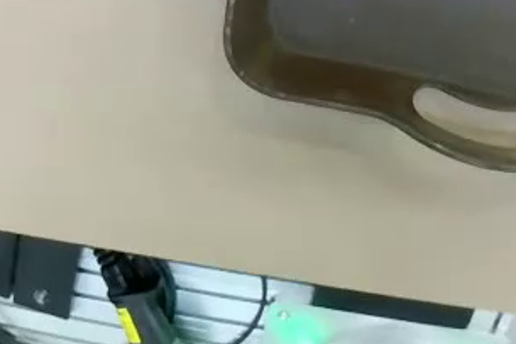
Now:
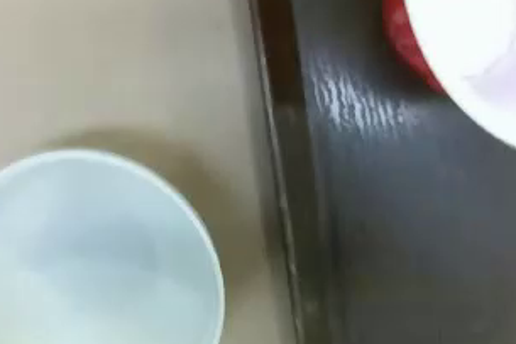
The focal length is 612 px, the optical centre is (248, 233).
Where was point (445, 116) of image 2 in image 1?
out of view
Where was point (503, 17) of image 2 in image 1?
out of view
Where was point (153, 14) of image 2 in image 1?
out of view
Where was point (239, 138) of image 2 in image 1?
out of view
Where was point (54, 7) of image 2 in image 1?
out of view
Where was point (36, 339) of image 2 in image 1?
out of view
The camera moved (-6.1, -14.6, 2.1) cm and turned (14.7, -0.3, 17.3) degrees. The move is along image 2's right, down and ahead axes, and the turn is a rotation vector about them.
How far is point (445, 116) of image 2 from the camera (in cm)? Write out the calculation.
In image 1: out of view, so can't triangulate
Estimated depth ≈ 25.7 cm
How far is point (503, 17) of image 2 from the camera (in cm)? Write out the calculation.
In image 1: out of view, so can't triangulate
Estimated depth ≈ 24.0 cm
